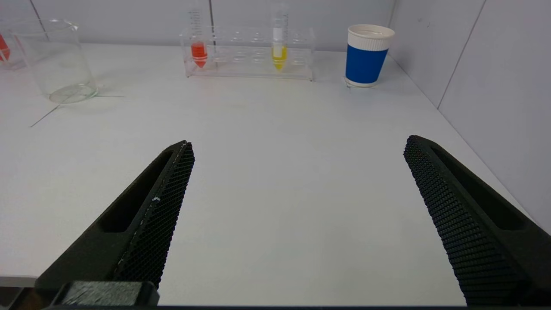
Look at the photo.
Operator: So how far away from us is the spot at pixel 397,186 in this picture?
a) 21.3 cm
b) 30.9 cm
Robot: b
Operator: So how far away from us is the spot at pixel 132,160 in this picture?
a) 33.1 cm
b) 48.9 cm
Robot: a
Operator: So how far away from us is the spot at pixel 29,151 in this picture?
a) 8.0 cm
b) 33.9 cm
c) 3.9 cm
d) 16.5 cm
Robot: b
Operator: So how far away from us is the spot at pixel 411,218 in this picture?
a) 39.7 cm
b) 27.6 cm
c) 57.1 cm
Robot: b
